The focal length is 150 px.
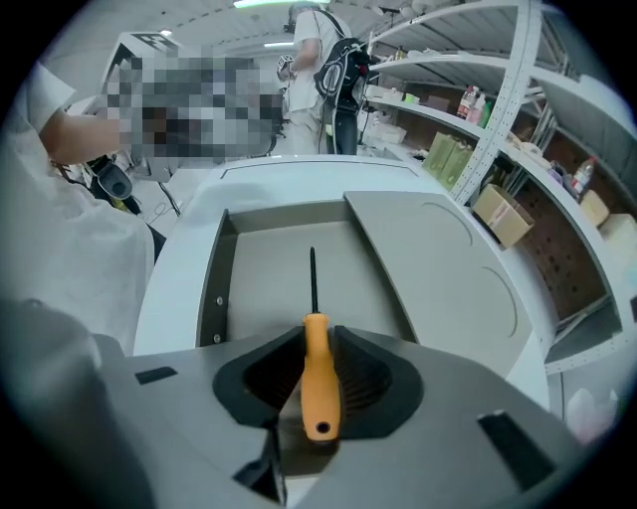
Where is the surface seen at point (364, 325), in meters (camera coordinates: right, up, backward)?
(0.040, -0.063, -0.125)

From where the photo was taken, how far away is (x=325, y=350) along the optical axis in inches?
4.06

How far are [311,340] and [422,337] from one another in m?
0.079

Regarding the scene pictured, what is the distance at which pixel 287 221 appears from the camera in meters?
0.180

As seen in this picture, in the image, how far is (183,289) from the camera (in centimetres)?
13.6

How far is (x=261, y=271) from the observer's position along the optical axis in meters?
0.150

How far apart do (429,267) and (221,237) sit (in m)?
0.196

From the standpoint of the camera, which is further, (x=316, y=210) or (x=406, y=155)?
(x=406, y=155)

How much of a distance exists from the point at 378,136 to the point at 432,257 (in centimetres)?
174.4

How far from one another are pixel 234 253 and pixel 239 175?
22.5 centimetres

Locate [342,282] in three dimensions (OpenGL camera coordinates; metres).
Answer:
(0.023, -0.028, -0.148)

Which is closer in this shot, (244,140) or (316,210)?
(244,140)

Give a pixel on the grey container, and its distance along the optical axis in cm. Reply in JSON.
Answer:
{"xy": [263, 274], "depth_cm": 14.8}

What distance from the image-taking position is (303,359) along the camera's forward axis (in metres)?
0.101

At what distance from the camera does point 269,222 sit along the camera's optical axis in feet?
0.577

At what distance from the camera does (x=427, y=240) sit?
13.2 cm

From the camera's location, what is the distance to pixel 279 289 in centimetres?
14.0

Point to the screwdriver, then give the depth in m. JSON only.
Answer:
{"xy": [318, 384], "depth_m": 0.094}
